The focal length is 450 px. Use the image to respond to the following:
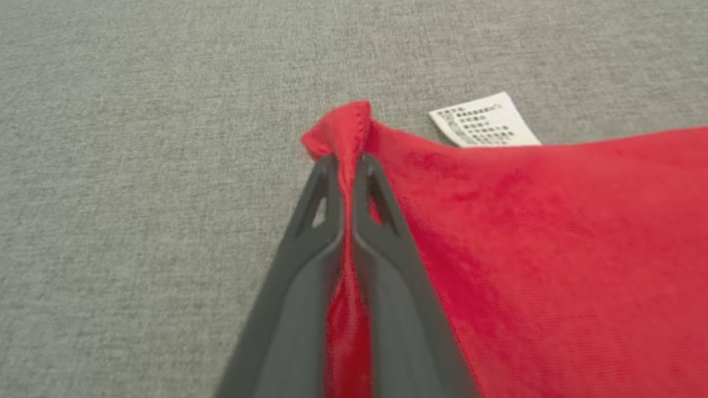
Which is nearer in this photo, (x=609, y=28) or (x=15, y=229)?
(x=15, y=229)

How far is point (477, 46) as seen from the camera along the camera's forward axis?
156 mm

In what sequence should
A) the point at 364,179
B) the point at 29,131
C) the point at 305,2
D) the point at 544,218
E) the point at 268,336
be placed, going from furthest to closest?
the point at 305,2
the point at 29,131
the point at 544,218
the point at 364,179
the point at 268,336

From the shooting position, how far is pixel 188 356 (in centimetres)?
10.9

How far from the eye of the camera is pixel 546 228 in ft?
0.38

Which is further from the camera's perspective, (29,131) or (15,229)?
(29,131)

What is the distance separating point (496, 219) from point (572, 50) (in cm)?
7.6

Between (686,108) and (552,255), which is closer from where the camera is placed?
(552,255)

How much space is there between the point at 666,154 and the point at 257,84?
0.13 meters

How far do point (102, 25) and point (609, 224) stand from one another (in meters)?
0.21

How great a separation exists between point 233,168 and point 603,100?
4.57 inches

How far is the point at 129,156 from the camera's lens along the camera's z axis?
142mm

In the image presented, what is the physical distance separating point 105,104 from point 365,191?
11.7cm

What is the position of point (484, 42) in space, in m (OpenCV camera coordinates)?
(0.047, -0.056, 0.157)

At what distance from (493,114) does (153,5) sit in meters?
0.16

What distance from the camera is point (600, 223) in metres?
0.11

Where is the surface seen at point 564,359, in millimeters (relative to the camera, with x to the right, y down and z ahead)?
(44, 34, 100)

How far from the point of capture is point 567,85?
14.2cm

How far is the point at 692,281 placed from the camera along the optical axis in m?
0.11

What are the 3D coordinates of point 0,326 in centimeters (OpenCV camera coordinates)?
(-9.3, 3.4, 11.6)

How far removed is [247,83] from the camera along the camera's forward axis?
15.5cm

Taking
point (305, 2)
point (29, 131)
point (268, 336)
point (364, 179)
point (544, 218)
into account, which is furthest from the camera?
point (305, 2)

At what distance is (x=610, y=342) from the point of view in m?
0.10
